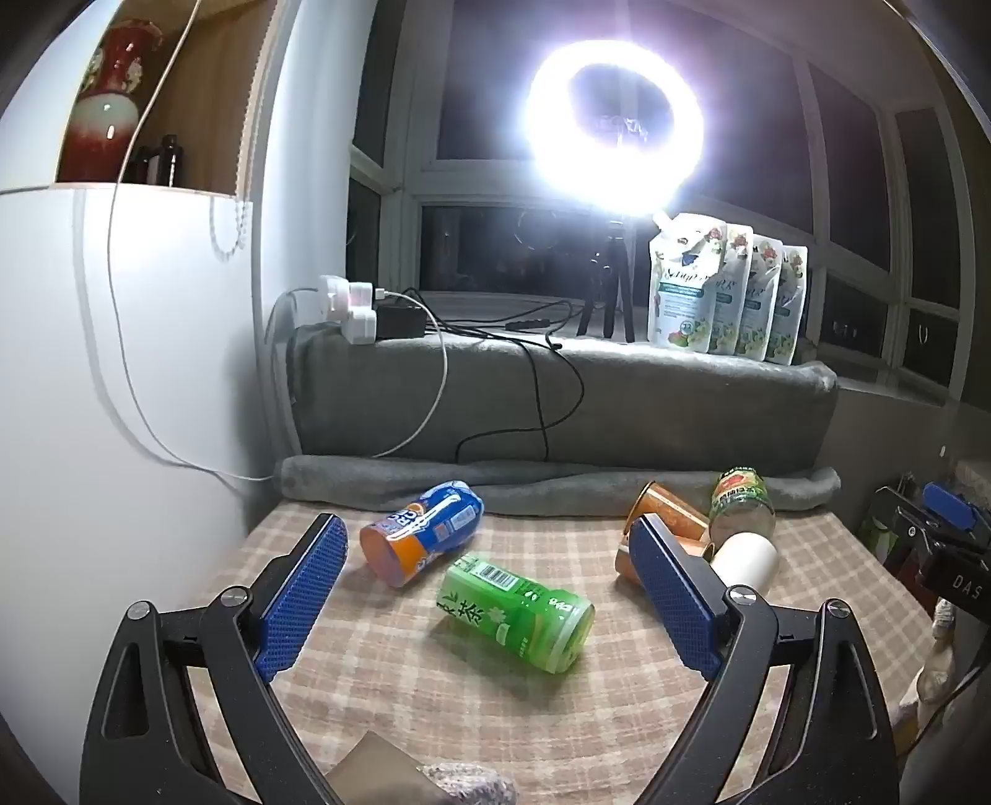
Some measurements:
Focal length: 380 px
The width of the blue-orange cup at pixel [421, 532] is 5.6 centimeters.
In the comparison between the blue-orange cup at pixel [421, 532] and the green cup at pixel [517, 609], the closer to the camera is the green cup.
